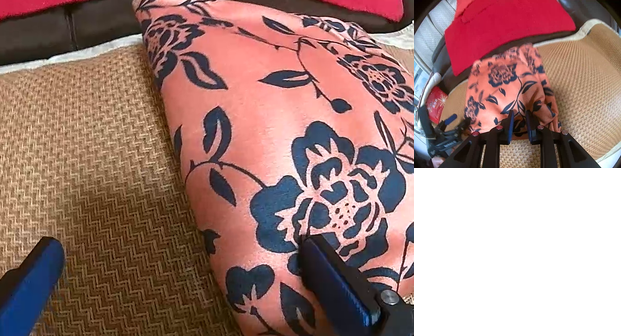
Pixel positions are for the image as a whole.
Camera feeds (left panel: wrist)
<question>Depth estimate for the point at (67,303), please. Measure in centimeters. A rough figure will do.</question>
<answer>13</answer>
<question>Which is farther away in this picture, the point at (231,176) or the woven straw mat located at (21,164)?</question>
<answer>woven straw mat located at (21,164)</answer>
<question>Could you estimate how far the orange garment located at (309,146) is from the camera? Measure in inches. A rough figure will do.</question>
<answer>5</answer>
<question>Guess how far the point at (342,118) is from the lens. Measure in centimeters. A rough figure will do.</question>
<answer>15</answer>
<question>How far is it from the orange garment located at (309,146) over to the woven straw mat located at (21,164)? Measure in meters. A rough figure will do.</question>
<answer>0.21</answer>
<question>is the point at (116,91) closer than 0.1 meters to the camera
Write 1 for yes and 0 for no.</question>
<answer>0</answer>
